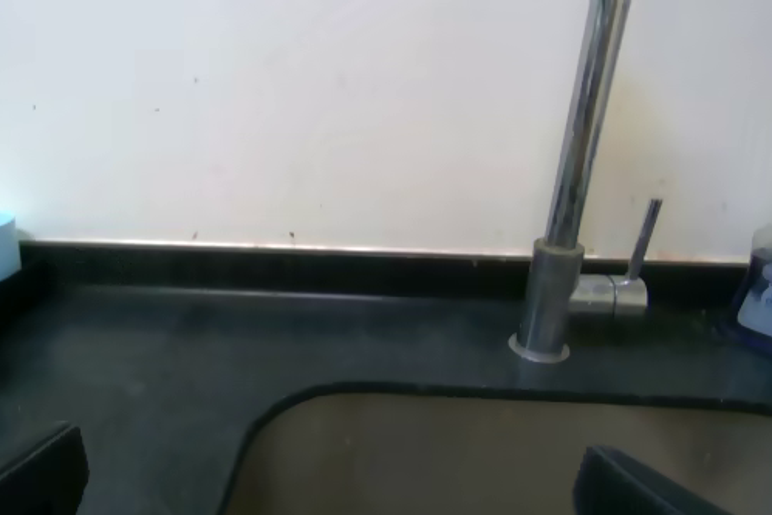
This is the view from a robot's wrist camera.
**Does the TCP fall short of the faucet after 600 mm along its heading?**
No

